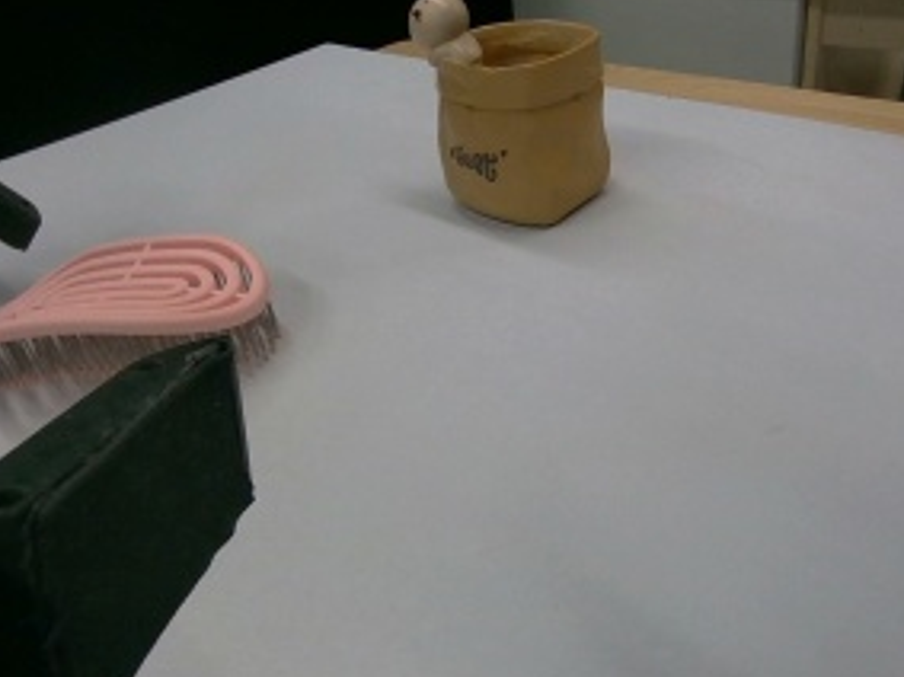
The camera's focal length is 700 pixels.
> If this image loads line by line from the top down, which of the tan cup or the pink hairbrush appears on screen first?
the tan cup
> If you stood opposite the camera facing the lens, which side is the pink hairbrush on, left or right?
right
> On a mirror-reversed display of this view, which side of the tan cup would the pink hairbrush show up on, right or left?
right
